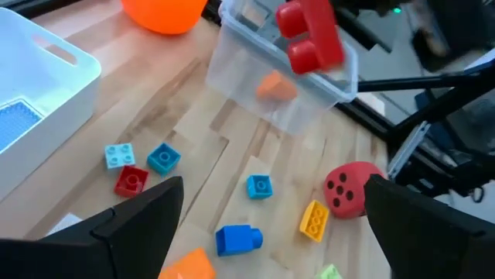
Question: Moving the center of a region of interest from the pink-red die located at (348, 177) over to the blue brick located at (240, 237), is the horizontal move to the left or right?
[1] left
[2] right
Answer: 1

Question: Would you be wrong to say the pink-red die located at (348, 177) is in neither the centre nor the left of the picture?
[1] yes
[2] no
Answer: 2

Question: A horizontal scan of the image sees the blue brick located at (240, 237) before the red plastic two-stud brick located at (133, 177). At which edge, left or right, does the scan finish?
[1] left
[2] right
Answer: 1

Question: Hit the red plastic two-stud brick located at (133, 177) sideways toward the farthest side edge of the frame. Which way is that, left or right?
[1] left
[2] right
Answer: 2

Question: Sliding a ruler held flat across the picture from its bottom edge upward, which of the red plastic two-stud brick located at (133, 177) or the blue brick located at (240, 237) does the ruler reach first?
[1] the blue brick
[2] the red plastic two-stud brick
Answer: 1

